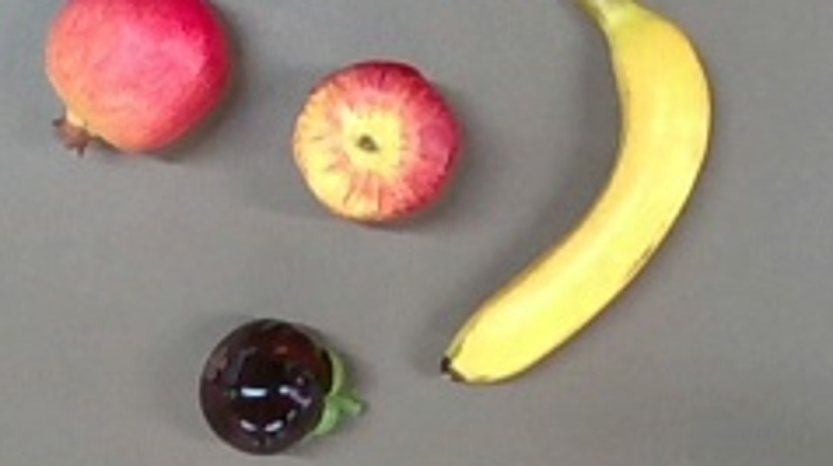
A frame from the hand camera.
If a vertical line is drawn on the image halfway between the banana and the apple, is the banana to its left or right?
Right.
Would moving the banana a bit to the right, as the camera sees it, bring it sideways closer to the apple?
No.
